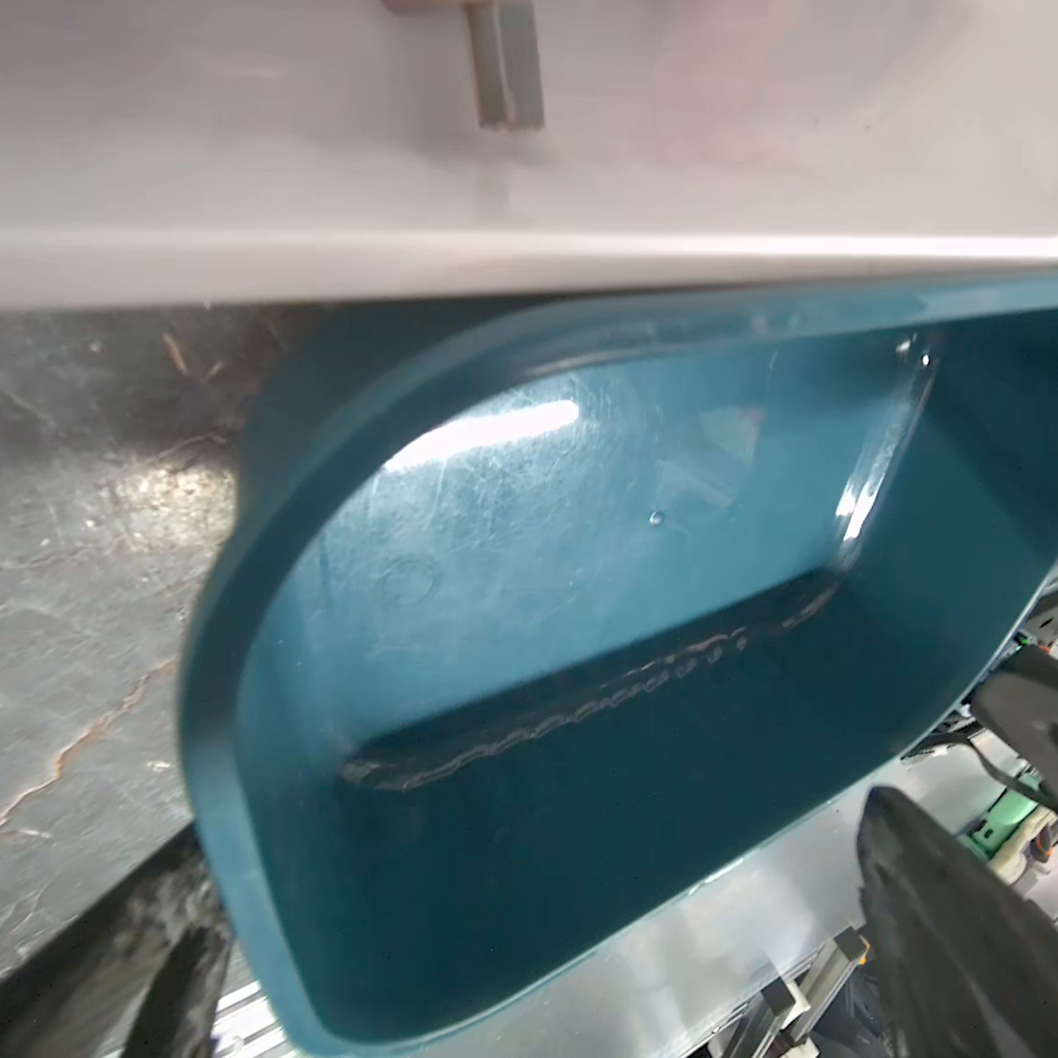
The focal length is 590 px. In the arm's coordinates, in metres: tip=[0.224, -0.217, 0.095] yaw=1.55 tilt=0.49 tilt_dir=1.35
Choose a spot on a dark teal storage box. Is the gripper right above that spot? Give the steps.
Dark teal storage box: pixel (573, 626)
Spot straight below the gripper: (405, 567)
Error right in the picture: about 0.052 m
Error up in the picture: about -0.041 m
Picture right, in the arm's axes = (cos(yaw), sin(yaw)) = (cos(1.55), sin(1.55)) = (0.021, 1.000)
Picture up, in the arm's axes = (-sin(yaw), cos(yaw)) = (-1.000, 0.021)
Move = error right * picture right + error up * picture up = 0.052 * (0.021, 1.000) + (-0.041) * (-1.000, 0.021) = (0.042, 0.051) m
Target = tip + move = (0.224, -0.217) + (0.042, 0.051) = (0.266, -0.166) m
Length of the move = sqrt(0.042^2 + 0.051^2) = 0.066 m
Lined up (within 0.02 m)? 0.066 >= 0.02, so no
